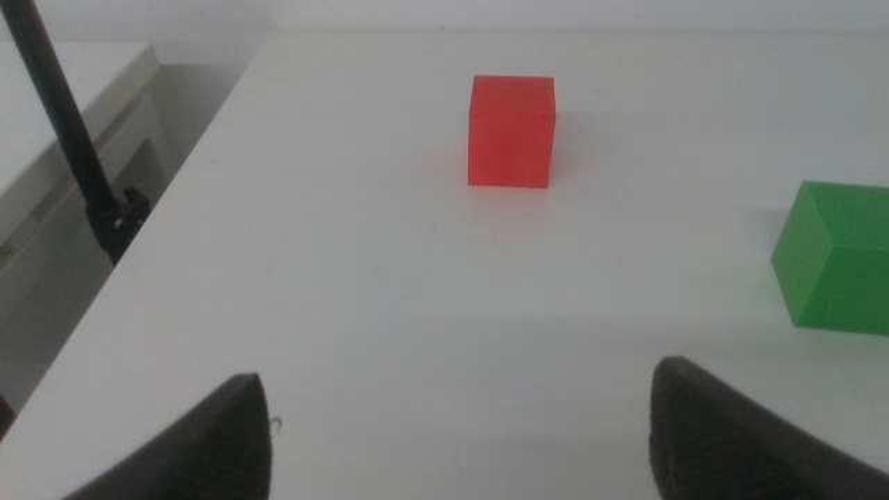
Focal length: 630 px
From the image, the width of the red cube at column 513, row 132 is estimated at 50 millimeters.
Between the red cube at column 513, row 132 and the green cube at column 836, row 257, the one more in the foreground is the green cube.
